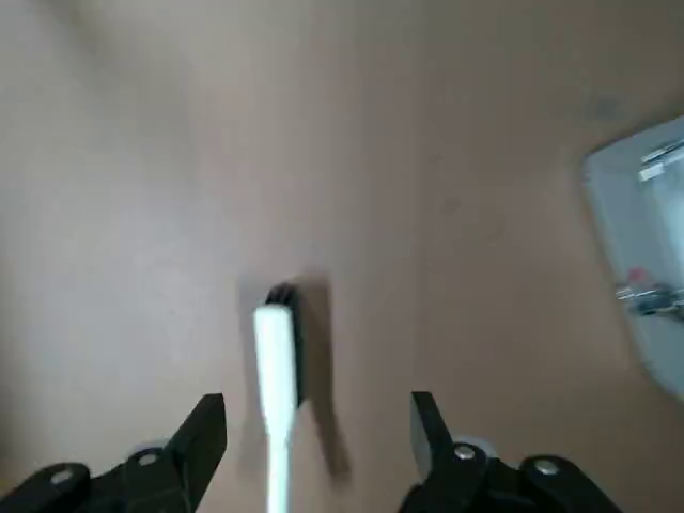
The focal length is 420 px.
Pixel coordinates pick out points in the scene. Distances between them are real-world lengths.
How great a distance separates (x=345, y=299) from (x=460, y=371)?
0.489ft

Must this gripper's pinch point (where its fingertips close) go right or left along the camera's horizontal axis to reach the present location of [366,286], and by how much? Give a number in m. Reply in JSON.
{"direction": "right", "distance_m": 0.033}

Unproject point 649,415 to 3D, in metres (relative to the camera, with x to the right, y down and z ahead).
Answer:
(0.326, 0.167, 0.438)

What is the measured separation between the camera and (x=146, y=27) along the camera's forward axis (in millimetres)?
421

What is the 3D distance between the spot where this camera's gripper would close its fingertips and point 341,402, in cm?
34.8

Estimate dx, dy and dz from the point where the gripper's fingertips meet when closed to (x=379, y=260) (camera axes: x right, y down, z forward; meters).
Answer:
(0.047, -0.053, 0.285)

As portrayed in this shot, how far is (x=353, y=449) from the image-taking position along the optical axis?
1.629 feet

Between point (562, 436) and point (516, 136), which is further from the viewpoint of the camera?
point (562, 436)

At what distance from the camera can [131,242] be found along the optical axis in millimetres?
476

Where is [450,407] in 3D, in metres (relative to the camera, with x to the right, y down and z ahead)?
(0.121, 0.169, 0.467)

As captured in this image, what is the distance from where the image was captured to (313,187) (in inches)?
17.07

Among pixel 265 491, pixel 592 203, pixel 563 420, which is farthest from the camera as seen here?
pixel 265 491

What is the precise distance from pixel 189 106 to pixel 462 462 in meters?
0.44

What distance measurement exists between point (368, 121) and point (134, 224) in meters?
0.29

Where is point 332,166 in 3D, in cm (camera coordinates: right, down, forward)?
(-1.1, -9.5, 42.6)

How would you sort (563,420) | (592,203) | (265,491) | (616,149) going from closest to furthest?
(616,149)
(592,203)
(563,420)
(265,491)

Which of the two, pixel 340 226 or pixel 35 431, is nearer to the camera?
pixel 340 226

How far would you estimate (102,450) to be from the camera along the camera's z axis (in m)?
0.55

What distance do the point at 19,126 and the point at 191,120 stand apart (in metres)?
0.21

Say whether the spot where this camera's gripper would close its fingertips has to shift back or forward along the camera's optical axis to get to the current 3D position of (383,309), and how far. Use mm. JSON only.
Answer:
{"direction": "forward", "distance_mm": 297}

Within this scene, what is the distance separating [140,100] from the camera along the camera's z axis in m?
0.44

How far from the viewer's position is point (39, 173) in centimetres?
47.3

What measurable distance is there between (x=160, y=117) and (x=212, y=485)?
18.15 inches

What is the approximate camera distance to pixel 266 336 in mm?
425

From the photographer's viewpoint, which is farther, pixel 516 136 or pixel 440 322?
pixel 440 322

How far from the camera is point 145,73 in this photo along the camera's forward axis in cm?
43.2

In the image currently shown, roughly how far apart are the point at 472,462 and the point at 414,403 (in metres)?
0.04
